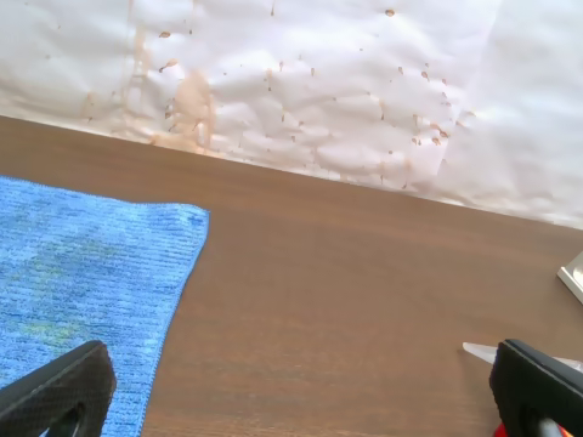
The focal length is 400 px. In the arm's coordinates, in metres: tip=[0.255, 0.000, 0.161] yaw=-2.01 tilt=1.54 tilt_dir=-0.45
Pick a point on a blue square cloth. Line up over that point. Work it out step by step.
Blue square cloth: pixel (54, 266)
Spot straight below the gripper: below the image
Offset right in the image ~ -0.185 m
Offset up in the image ~ 0.194 m
Image right, in the arm's axes = (cos(yaw), sin(yaw)) = (cos(-2.01), sin(-2.01)) = (-0.425, -0.905)
Image up, in the arm's axes = (-sin(yaw), cos(yaw)) = (0.905, -0.425)
Move = offset right * image right + offset up * image up = -0.185 * (-0.425, -0.905) + 0.194 * (0.905, -0.425) = (0.254, 0.085) m
Target = tip + move = (0.255, 0.000) + (0.254, 0.085) = (0.509, 0.085) m
Distance to move = sqrt(0.254**2 + 0.085**2) = 0.268 m
Already lined up (within 0.02 m)? 0.268 >= 0.02, so no
